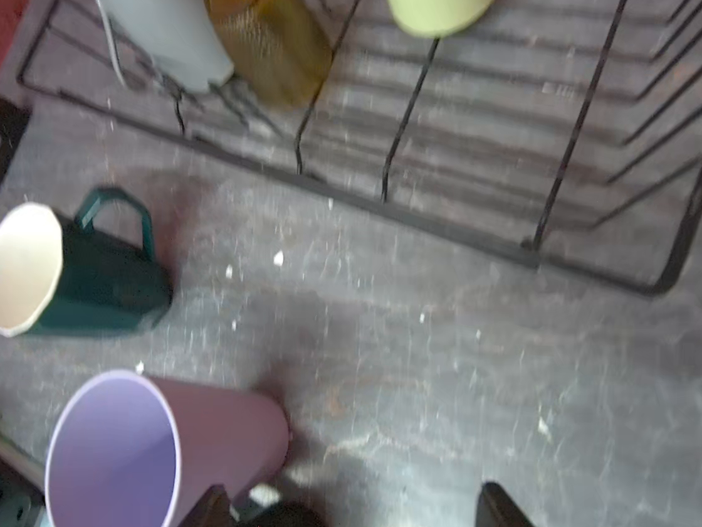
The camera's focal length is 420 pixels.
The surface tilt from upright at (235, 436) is 4°.
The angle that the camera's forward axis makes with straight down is 25°.
